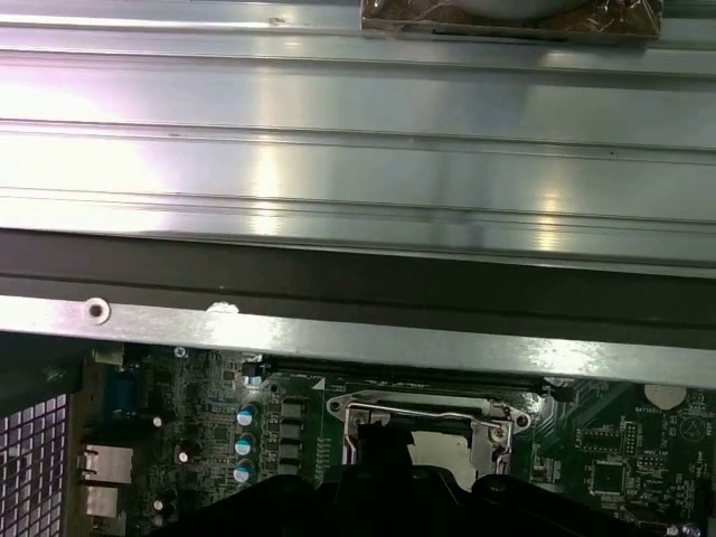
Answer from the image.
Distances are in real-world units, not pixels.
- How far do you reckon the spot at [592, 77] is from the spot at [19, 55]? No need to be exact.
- 33 centimetres
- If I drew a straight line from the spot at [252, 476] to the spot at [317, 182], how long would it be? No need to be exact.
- 16 centimetres
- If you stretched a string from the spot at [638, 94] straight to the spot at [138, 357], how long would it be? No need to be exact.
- 31 centimetres
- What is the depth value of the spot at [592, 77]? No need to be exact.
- 25 centimetres
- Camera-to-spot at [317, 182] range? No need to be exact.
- 26 centimetres
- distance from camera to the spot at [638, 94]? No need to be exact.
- 25 centimetres
